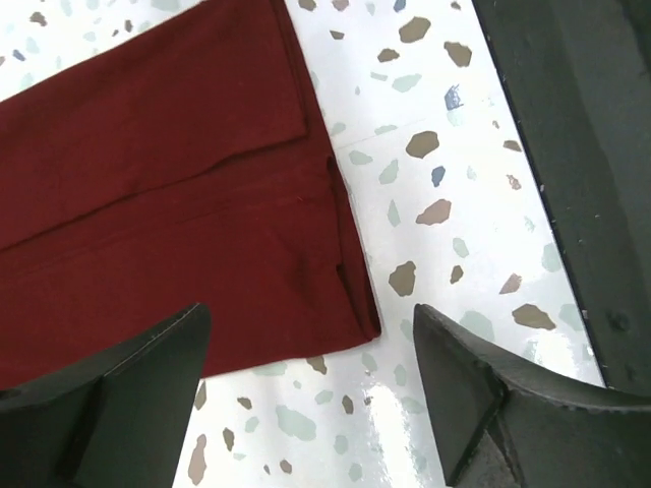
the spot at (28,34) depth from viewpoint: 0.321 metres
lens-to-spot at (144,313) distance: 0.263 metres
the spot at (515,370) distance from lens: 0.085 metres
camera depth of the spot at (211,434): 0.245 metres
the spot at (602,324) camera depth: 0.192 metres
